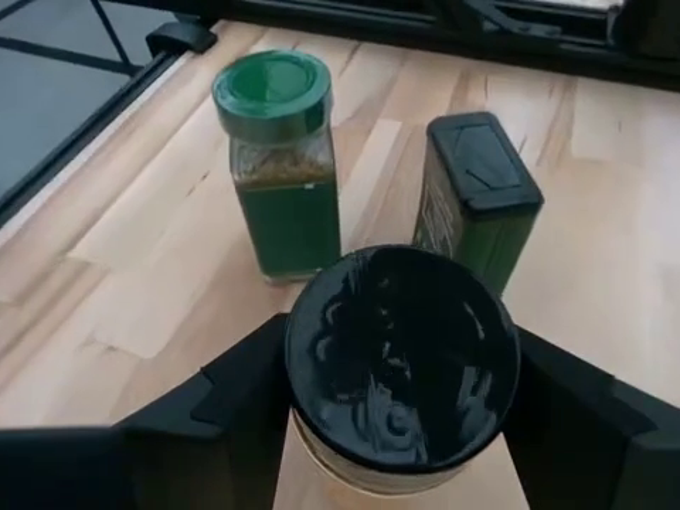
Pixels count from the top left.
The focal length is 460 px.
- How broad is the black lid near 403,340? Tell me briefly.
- Approximately 4.4 cm.
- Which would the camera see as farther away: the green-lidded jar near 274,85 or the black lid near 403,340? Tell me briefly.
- Farther: the green-lidded jar
